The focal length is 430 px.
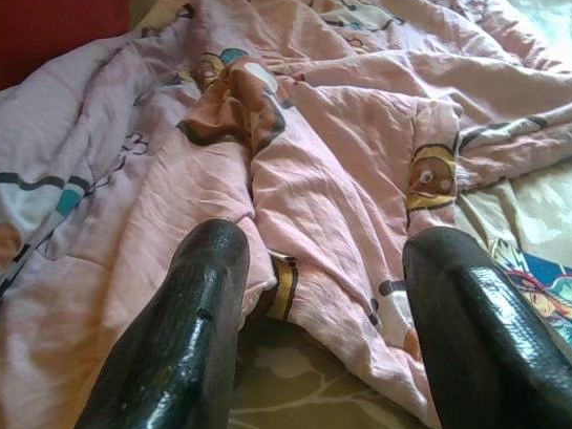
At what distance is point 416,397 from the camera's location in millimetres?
279

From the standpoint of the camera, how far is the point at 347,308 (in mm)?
292

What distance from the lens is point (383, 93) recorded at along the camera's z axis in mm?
451

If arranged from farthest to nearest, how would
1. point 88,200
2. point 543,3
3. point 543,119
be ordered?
1. point 543,3
2. point 543,119
3. point 88,200

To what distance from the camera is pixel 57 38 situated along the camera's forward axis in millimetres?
491

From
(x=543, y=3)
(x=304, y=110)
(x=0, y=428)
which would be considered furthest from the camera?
(x=543, y=3)

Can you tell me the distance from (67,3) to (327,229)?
0.399 metres

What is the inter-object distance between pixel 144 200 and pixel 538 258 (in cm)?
35.8

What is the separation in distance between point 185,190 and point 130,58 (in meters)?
0.313

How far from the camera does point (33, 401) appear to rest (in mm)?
260

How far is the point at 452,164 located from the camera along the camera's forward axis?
1.343 ft

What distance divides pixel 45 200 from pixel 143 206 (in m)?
0.085

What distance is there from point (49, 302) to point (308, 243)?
188 mm

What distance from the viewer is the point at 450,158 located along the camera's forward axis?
410 mm

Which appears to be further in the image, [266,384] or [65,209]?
[65,209]

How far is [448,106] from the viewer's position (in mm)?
433

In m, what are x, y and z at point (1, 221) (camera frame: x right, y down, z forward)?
(-0.210, 0.006, 0.314)

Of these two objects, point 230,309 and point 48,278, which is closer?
point 230,309

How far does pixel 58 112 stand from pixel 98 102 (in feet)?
0.173

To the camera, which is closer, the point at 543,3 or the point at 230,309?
the point at 230,309

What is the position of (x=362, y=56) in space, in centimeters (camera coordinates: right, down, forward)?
(9.5, -19.7, 52.7)

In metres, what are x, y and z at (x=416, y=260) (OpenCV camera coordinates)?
(0.029, 0.010, 0.095)

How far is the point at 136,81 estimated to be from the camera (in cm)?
53.0
